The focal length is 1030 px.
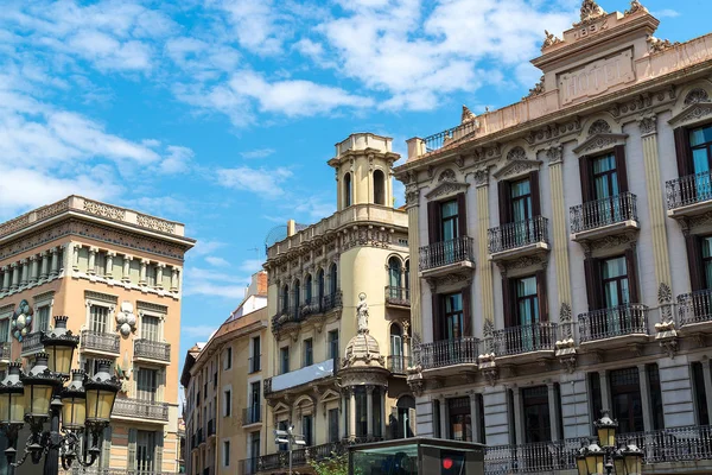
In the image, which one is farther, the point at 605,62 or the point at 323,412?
the point at 323,412

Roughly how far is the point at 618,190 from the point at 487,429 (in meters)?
8.87

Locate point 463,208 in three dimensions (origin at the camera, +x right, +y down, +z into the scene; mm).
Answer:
(3773, -1021, 36062)

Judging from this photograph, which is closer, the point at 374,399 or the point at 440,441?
the point at 440,441

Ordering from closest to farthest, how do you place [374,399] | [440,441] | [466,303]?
[440,441] < [466,303] < [374,399]

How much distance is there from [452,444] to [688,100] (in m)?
17.4

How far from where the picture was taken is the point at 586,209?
32.2 meters

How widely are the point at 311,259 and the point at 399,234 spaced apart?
186 inches

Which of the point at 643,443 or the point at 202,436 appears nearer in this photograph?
the point at 643,443

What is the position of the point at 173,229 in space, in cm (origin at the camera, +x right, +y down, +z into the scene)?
(-990, -42, 5581)

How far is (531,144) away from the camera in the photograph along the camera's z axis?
34500 millimetres

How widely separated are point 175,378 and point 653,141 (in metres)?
30.6

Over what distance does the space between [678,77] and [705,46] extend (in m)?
1.29

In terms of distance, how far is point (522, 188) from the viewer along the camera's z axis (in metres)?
34.8

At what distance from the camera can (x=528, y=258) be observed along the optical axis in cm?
3359

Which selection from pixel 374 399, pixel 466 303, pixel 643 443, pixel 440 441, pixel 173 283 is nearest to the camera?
pixel 440 441

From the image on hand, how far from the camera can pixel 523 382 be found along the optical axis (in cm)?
3306

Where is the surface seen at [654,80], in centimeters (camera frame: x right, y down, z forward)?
(900, -474, 3097)

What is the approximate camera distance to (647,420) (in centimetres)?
2989

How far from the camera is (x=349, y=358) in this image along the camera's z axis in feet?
142

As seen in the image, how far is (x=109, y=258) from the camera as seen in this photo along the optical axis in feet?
171

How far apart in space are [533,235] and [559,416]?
5824mm

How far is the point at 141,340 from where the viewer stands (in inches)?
2042
